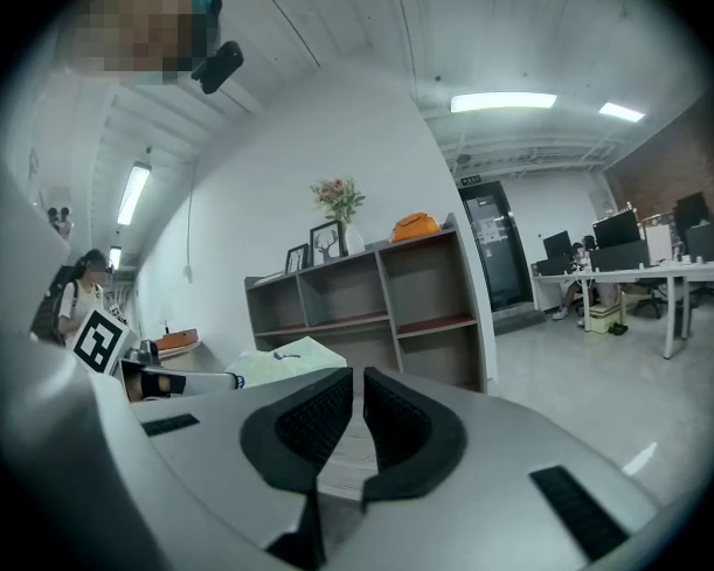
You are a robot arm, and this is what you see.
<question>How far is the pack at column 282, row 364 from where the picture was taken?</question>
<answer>152 millimetres</answer>
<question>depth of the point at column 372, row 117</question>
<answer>683 millimetres</answer>
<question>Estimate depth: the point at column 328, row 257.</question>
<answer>708 millimetres</answer>
